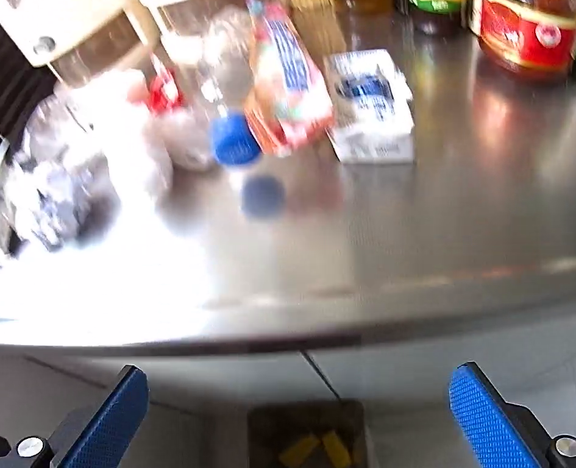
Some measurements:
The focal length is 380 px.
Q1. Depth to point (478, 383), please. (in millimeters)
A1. about 86 millimeters

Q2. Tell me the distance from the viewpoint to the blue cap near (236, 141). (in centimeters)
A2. about 20.9 centimeters

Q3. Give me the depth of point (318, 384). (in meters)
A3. about 0.448 meters

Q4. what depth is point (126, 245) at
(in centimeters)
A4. about 23.7 centimeters

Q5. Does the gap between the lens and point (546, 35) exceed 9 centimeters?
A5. yep

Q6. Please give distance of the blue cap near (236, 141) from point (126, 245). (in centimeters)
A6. about 10.3 centimeters

